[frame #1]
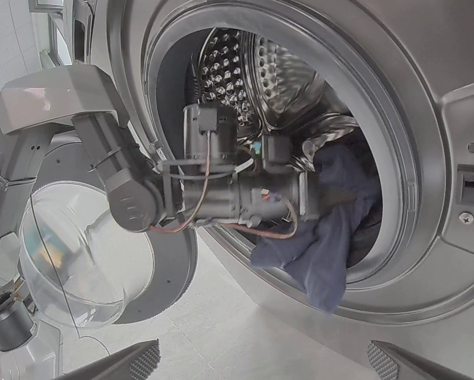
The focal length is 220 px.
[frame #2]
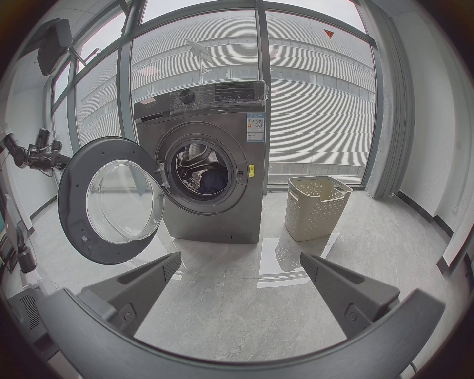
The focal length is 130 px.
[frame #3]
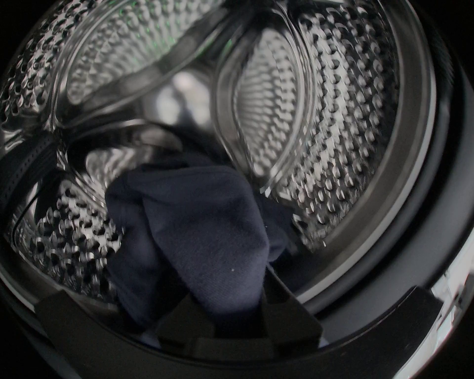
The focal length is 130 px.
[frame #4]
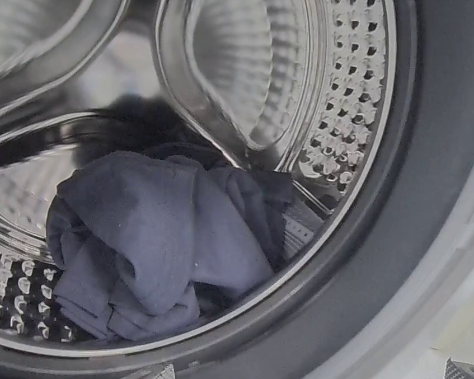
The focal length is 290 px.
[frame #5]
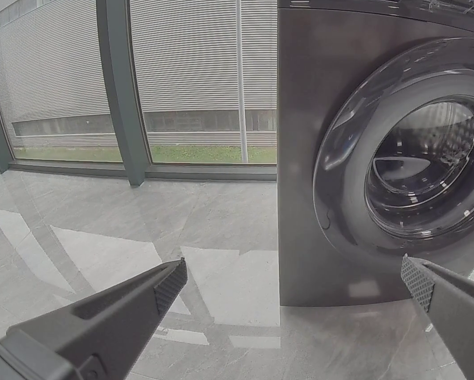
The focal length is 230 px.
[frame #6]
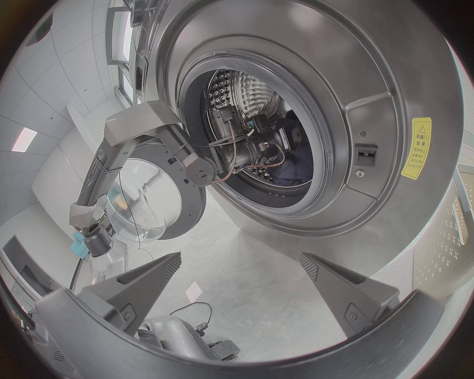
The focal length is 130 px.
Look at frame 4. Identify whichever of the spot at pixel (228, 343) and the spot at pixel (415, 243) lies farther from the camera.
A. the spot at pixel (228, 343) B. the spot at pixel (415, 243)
A

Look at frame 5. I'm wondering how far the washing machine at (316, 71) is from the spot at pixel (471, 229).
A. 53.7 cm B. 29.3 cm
A

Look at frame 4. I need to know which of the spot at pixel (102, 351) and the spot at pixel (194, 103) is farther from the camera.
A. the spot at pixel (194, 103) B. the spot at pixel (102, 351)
A

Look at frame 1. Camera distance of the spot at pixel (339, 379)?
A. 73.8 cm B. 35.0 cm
B

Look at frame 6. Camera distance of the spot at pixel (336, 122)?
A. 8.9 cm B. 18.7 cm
A

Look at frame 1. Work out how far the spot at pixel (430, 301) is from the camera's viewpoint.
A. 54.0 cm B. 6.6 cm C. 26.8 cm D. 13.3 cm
D

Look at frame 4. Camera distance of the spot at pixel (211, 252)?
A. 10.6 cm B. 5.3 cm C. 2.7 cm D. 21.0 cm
D

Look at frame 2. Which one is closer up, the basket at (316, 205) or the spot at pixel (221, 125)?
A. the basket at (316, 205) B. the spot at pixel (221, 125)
B

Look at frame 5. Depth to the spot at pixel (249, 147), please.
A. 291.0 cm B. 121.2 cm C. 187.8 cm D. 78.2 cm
B

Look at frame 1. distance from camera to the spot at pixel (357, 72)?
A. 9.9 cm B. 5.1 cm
A

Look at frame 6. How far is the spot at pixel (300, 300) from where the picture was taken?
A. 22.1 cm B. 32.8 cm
B

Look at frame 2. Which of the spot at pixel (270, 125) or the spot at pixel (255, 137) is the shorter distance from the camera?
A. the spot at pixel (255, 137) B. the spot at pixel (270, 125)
A

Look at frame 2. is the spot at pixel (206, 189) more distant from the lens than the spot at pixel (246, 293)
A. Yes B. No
A

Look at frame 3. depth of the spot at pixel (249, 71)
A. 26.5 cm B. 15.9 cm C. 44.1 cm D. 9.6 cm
B

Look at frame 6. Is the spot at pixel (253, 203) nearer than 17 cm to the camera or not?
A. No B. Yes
A

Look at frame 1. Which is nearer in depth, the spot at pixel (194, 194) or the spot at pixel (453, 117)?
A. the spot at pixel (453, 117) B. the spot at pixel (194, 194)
A

